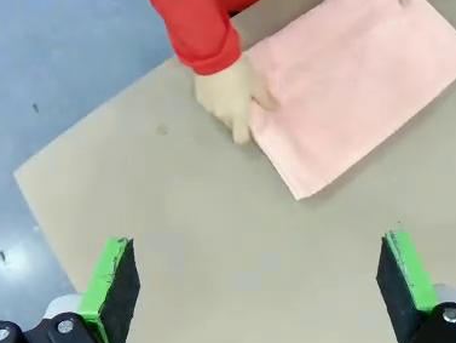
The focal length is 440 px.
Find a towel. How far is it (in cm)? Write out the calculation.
Location: (358, 74)
Endpoints: (301, 16), (392, 132)
Apparent size = sqrt((392 - 301)^2 + (132 - 16)^2) = 147 px
True size ≈ 24.7 cm
Distance from the camera = focal length * true size / apparent size = 440 * 24.7 / 147 = 73.9 cm
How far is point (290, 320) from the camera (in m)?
0.592
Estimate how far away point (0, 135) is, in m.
1.627
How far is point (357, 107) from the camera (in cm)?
69.1
